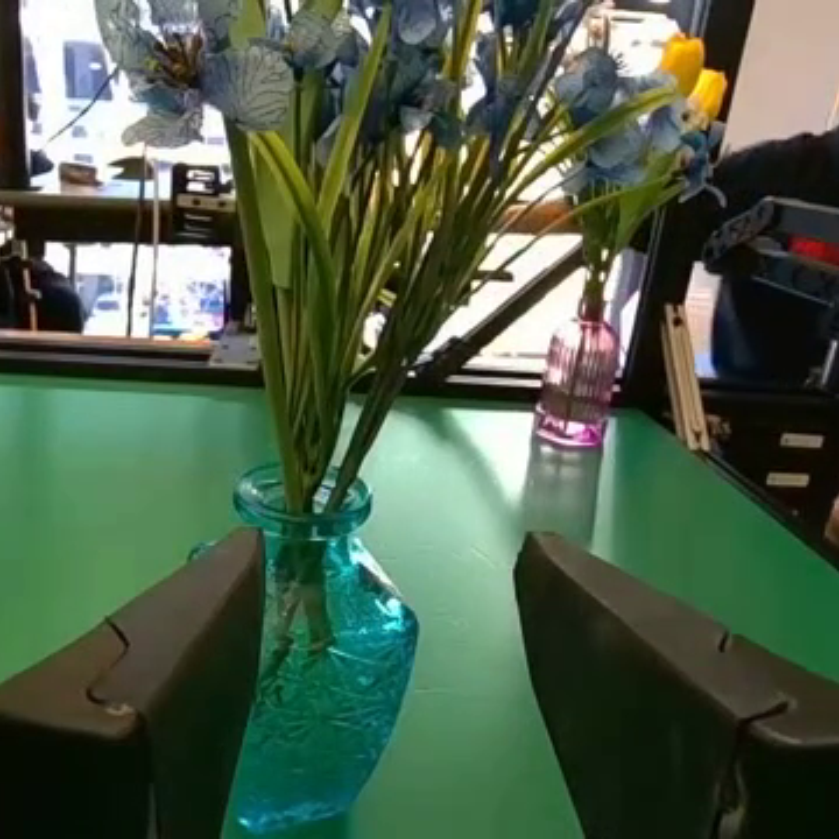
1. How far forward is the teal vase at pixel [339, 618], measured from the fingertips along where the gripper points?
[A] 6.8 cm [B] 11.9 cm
[B] 11.9 cm
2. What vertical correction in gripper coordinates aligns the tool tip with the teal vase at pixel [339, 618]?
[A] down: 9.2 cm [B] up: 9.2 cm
[A] down: 9.2 cm
